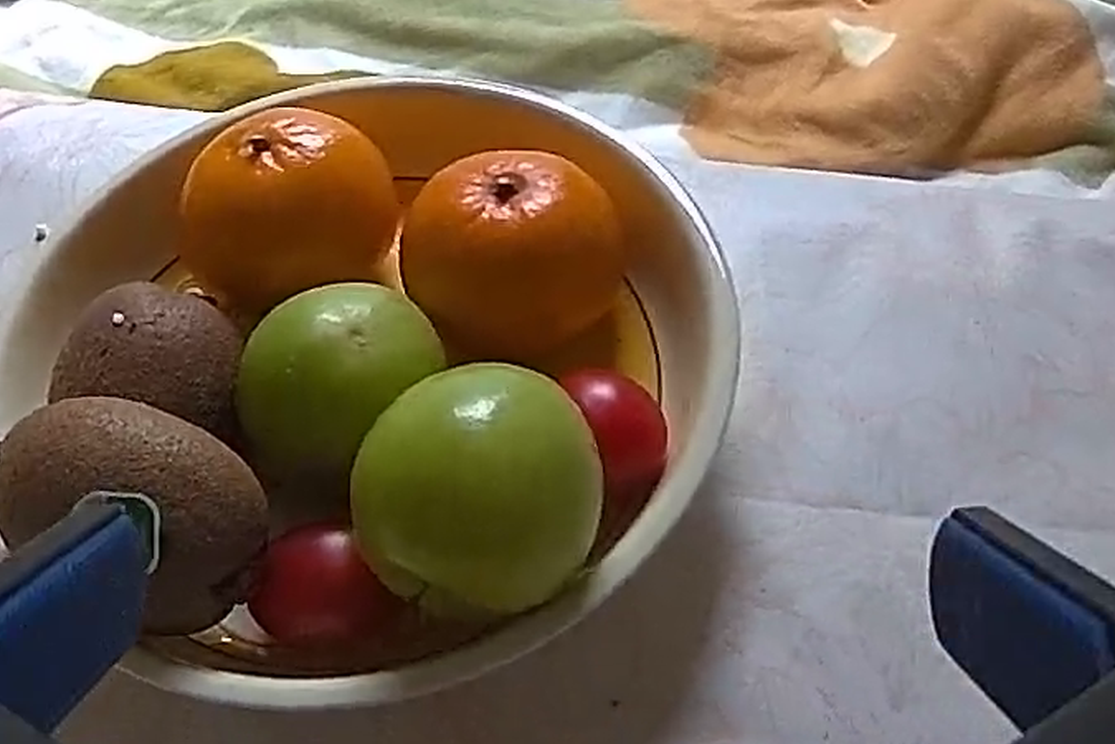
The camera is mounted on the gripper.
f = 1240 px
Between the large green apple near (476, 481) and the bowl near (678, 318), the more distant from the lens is the bowl.
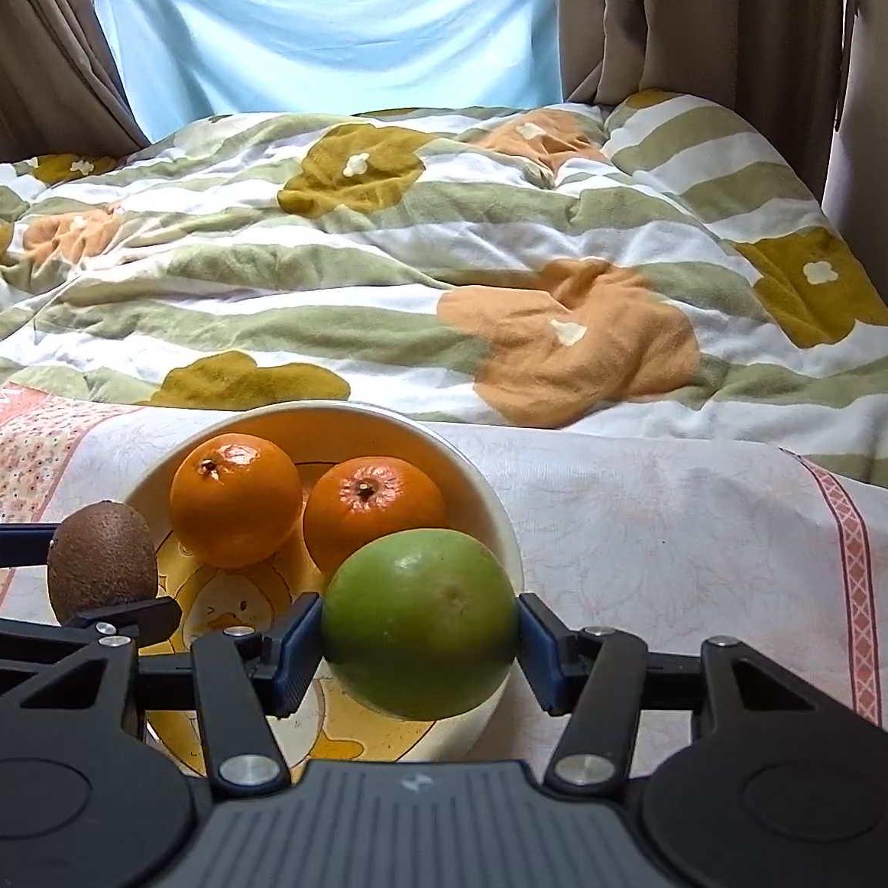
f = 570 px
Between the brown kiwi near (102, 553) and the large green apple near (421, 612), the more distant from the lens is the brown kiwi.
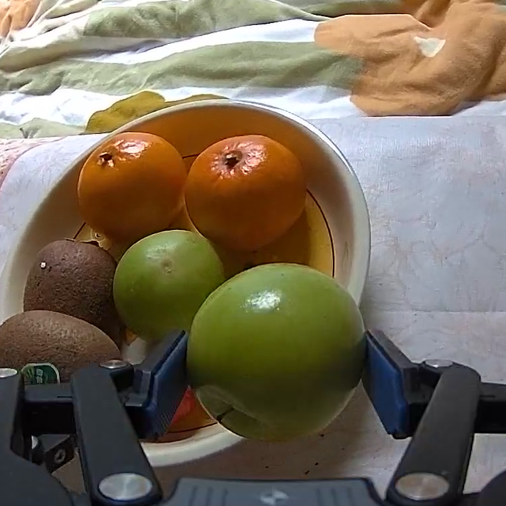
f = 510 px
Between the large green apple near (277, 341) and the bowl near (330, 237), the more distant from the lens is the bowl.
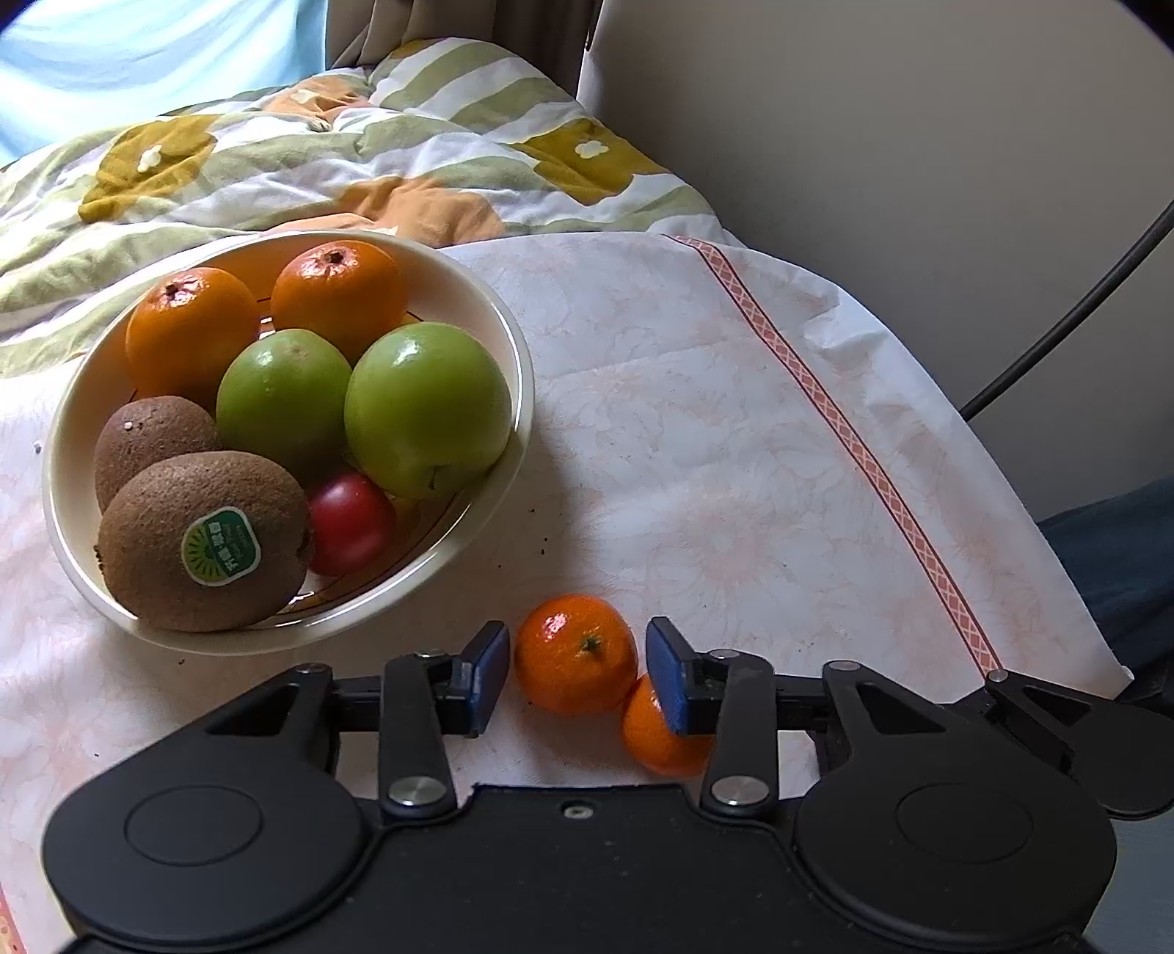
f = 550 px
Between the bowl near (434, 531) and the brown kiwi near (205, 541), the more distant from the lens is the bowl.
